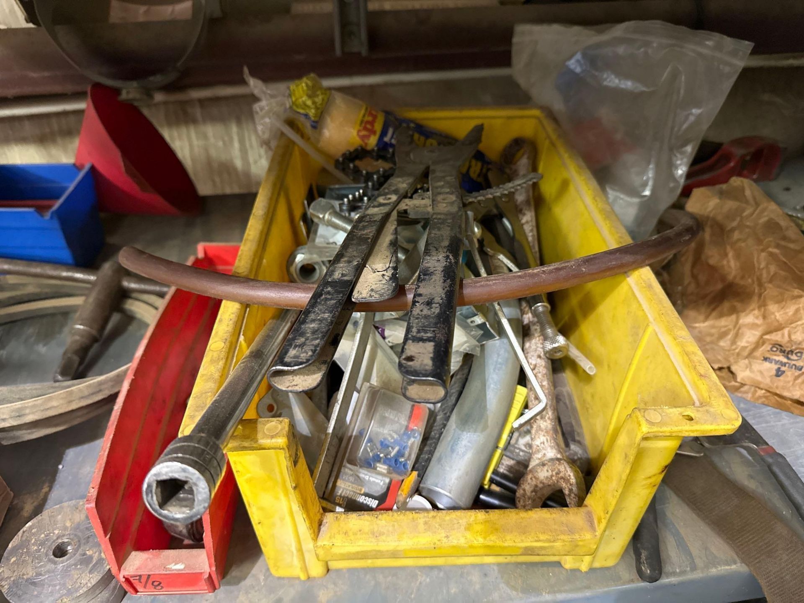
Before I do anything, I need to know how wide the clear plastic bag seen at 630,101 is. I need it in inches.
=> 7.8 in wide.
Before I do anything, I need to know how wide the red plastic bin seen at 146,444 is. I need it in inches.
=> 3.3 in wide.
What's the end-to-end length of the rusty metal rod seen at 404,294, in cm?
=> Around 33.7 cm, longest side.
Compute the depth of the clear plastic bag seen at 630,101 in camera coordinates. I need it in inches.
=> Depth: 21.1 in.
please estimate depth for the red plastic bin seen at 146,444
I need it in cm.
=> 39.1 cm or so.
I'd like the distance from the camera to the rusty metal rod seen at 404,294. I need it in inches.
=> Roughly 12.5 in.
